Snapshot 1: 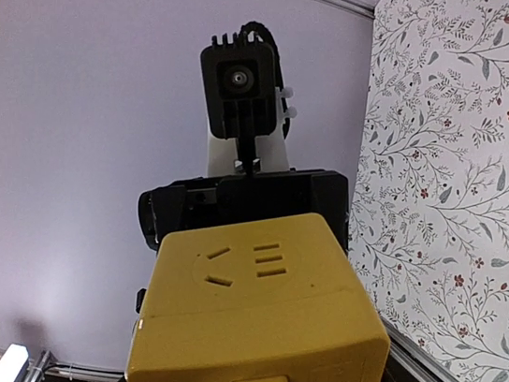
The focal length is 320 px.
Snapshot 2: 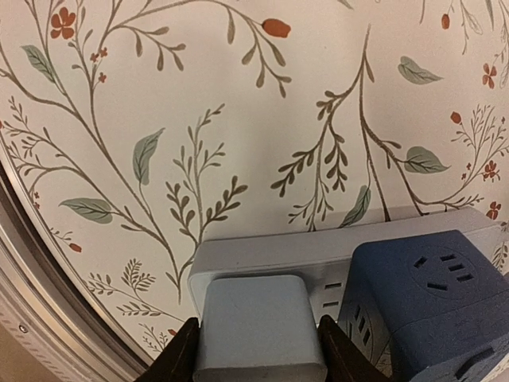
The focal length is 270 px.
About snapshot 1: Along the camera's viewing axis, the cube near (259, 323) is 6.4 centimetres out.
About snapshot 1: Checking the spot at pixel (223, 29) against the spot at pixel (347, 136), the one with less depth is the spot at pixel (223, 29).
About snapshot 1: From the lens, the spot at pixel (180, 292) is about 7.6 centimetres away.
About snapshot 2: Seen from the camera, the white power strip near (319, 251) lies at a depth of 11.5 centimetres.
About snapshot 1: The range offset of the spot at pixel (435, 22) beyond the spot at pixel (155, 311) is 40.1 centimetres.
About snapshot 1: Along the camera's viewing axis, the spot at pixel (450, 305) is 39.7 centimetres out.
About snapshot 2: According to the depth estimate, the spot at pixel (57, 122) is 10.4 centimetres from the camera.
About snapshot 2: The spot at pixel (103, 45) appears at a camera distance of 9.2 centimetres.
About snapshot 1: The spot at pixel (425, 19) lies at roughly 49.8 centimetres from the camera.
